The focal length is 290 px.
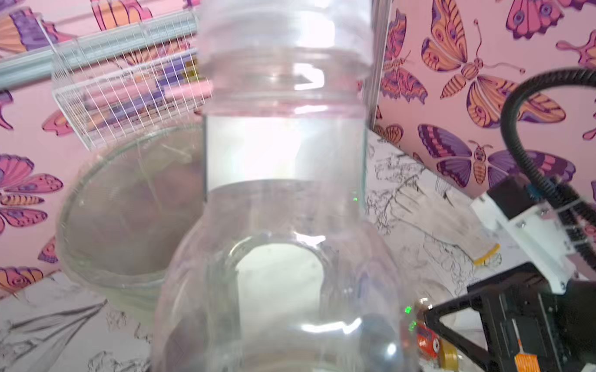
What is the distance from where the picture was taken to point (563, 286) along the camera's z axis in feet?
0.809

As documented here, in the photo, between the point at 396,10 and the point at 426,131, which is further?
the point at 426,131

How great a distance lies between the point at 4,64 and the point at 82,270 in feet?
1.072

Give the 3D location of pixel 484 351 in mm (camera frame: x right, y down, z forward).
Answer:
(152, 126, 256)

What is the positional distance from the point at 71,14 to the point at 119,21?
0.065m

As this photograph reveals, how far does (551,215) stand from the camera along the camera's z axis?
0.840 feet

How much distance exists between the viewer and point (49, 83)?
45.1 centimetres

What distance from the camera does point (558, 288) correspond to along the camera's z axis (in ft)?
0.805

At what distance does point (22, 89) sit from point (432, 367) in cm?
76.7

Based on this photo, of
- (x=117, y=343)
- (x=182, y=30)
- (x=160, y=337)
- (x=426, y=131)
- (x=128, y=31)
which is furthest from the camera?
(x=426, y=131)

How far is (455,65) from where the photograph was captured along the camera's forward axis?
0.642 meters

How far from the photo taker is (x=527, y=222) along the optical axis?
263 mm

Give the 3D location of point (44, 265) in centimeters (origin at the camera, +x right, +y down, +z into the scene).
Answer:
(-54.8, 16.1, 62.1)

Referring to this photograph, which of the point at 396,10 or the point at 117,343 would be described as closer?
the point at 117,343

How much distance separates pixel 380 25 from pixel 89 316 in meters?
0.893

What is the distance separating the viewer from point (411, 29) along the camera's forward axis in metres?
0.692

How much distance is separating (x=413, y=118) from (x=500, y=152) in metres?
0.231

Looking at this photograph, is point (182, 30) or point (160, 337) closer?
point (160, 337)

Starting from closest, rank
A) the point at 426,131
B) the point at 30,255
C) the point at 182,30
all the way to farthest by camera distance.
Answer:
the point at 182,30 → the point at 30,255 → the point at 426,131

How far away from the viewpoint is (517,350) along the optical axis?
23.9 cm

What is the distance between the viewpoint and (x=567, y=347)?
23.8cm

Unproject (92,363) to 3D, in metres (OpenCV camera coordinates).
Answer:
(-0.353, 0.284, 0.508)

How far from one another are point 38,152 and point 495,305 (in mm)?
683
